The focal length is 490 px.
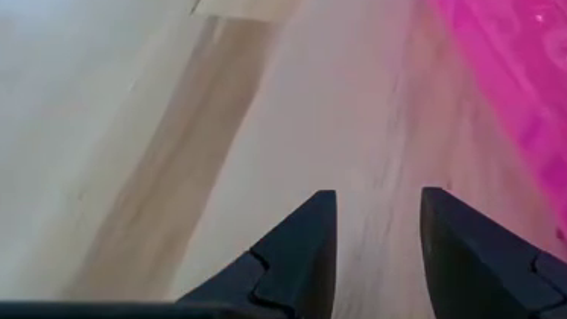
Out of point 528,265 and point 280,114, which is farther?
point 280,114

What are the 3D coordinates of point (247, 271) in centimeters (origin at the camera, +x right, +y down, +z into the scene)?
(-0.5, 1.5, 7.0)

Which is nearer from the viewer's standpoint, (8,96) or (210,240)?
(210,240)

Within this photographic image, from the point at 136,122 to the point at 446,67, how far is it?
10.5 cm

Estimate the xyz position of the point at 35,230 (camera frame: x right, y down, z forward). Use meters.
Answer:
(-0.071, 0.020, 0.152)

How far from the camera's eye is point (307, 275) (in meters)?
0.068

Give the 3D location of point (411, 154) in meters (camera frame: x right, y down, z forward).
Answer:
(0.038, -0.002, 0.145)

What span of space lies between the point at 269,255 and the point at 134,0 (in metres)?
0.160

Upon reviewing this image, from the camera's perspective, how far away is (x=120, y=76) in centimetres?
18.0

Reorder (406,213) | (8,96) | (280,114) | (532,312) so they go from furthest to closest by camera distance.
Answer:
(8,96), (280,114), (406,213), (532,312)

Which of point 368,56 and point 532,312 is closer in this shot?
point 532,312

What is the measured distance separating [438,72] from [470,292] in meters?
0.101

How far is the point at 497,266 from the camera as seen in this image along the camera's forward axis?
0.221ft

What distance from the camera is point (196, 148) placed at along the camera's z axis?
15.8 cm

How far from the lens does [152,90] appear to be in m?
0.174

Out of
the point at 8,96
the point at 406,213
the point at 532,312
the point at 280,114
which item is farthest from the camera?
the point at 8,96

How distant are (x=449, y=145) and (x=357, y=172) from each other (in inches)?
1.14

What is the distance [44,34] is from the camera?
198mm

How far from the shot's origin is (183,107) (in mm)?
168

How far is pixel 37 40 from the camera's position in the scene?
0.197m

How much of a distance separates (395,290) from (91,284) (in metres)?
0.081

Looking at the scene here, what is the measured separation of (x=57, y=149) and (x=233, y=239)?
0.227ft

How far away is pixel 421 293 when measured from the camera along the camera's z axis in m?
0.123
